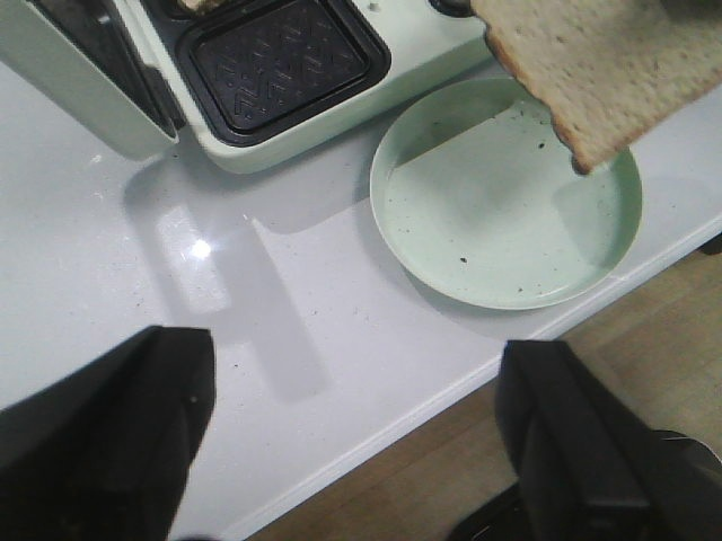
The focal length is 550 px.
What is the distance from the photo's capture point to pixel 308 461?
0.34 metres

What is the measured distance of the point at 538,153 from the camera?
1.344ft

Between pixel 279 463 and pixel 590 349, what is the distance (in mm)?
987

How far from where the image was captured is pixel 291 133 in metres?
0.37

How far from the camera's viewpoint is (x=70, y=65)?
25.1 cm

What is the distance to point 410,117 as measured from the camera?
419 mm

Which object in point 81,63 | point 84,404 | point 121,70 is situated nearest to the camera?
point 84,404

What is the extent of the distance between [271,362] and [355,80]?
0.20 meters

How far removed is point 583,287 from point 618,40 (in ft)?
0.51

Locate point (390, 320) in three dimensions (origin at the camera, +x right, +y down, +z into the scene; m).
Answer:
(0.020, 0.051, 0.375)

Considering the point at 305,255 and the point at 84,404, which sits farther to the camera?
the point at 305,255

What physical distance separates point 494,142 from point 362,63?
0.375 ft

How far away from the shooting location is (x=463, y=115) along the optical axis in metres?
0.43

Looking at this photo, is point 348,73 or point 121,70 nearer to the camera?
point 121,70

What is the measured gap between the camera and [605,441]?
0.08m

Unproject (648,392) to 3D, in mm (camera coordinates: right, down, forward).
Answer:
(574, 296, 1119)

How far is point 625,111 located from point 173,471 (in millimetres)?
256

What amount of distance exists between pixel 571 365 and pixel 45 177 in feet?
1.50

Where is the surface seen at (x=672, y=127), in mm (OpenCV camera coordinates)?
(230, -87, 413)

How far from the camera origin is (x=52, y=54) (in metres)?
0.24

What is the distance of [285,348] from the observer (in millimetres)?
373

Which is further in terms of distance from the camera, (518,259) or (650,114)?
(518,259)

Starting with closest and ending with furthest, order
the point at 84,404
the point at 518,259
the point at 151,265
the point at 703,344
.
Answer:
the point at 84,404
the point at 518,259
the point at 151,265
the point at 703,344
